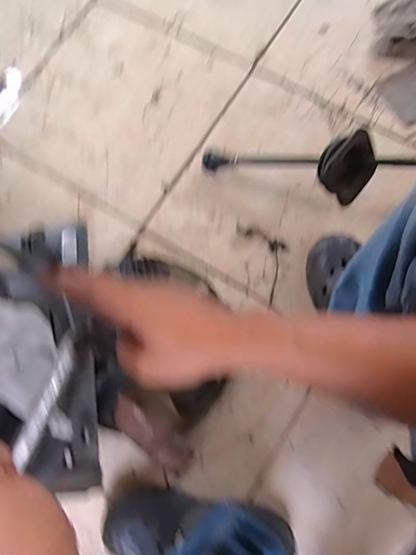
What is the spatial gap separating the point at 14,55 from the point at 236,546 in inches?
37.13

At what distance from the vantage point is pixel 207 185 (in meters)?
0.742

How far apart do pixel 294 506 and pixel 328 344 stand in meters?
0.454

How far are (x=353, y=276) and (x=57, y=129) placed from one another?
0.626 m

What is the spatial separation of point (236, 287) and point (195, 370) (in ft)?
1.380

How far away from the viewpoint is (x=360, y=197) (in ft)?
2.336

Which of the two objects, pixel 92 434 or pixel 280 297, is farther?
pixel 280 297

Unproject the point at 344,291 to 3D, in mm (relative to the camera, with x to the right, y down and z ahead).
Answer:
(191, 19, 559)

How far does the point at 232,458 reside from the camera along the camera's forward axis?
0.639m

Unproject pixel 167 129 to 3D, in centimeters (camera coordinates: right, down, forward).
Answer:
(-7.8, -28.5, 76.9)

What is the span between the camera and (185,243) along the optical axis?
0.733m

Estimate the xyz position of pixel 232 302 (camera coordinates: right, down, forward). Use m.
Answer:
(0.043, 0.045, 0.713)

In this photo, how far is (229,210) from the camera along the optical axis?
73.5 centimetres

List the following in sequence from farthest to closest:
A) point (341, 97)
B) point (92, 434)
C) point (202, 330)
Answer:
point (341, 97) > point (92, 434) > point (202, 330)

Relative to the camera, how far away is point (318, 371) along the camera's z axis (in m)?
0.284

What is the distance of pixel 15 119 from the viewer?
796mm

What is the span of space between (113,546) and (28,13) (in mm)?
996

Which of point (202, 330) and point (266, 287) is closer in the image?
point (202, 330)

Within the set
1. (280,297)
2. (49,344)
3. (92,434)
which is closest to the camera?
(49,344)

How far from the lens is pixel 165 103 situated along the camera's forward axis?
0.784 meters

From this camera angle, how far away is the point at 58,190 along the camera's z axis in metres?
0.758

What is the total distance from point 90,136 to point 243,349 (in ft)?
2.106

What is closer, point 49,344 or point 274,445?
point 49,344
